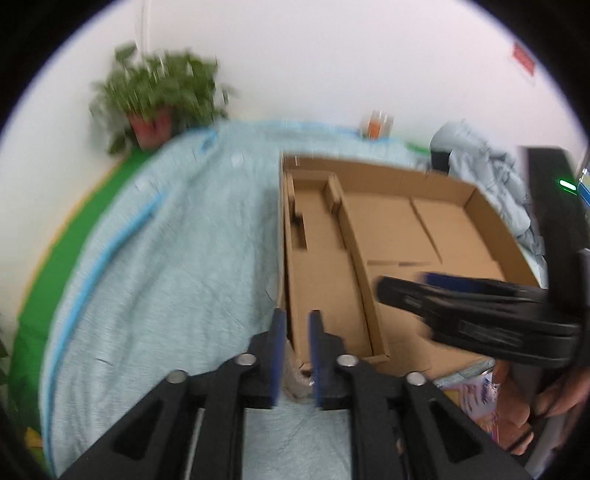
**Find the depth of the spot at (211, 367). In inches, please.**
8 in

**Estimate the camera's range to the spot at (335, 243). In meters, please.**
0.27 m

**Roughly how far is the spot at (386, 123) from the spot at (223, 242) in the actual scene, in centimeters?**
68 cm

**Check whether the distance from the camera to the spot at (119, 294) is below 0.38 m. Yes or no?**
yes

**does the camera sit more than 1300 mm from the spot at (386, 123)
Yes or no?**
no

